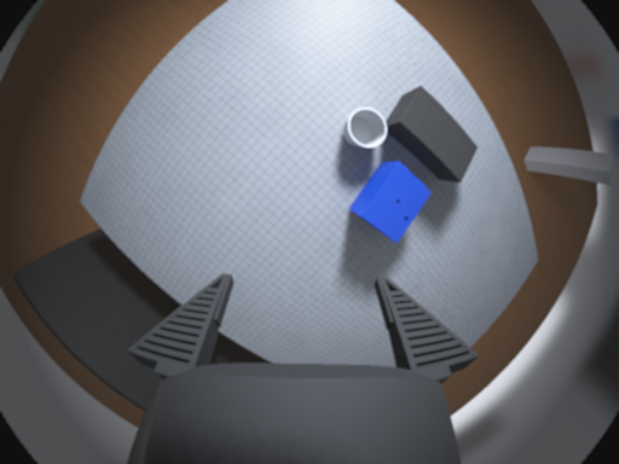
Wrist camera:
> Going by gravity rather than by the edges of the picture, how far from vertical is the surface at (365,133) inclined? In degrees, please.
89
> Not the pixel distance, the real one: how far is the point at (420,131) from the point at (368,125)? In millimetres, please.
80
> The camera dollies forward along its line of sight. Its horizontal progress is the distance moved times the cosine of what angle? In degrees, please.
73
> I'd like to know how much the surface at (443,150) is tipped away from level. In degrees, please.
1
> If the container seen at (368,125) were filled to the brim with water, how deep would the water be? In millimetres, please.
34
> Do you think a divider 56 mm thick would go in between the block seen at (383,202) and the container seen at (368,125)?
nope
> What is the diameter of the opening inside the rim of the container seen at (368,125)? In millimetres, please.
52
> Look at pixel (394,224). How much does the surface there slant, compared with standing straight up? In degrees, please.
90
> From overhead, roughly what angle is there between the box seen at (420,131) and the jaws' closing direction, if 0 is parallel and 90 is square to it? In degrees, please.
31
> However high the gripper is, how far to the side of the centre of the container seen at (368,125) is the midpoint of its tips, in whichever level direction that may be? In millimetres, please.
152
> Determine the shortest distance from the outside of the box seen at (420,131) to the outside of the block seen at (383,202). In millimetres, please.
45
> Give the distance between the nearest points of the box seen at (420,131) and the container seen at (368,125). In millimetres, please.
9
